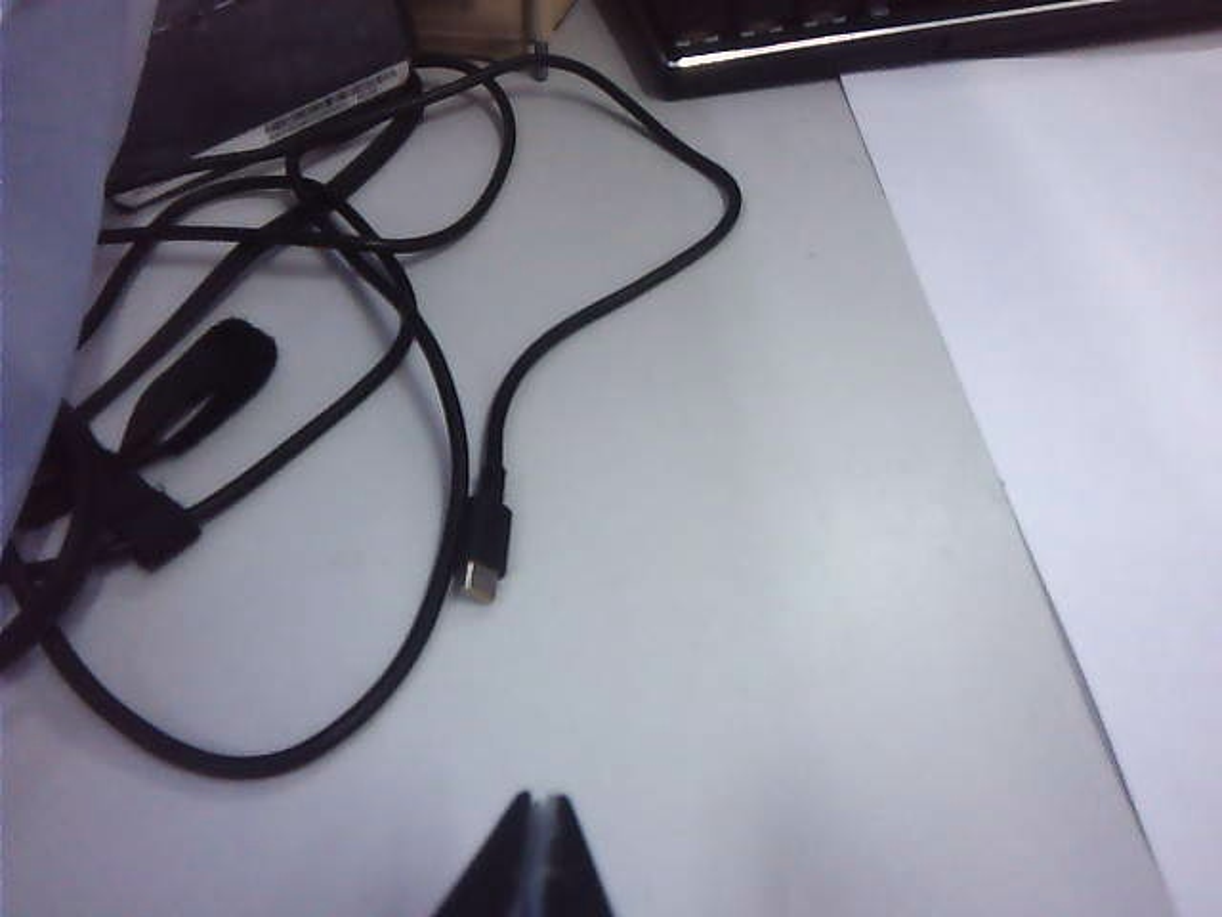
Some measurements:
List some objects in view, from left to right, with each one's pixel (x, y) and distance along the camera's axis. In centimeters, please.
black box: [218, 75]; 26.8 cm
black USB cable: [296, 190]; 26.0 cm
white paper sheet: [1060, 216]; 26.6 cm

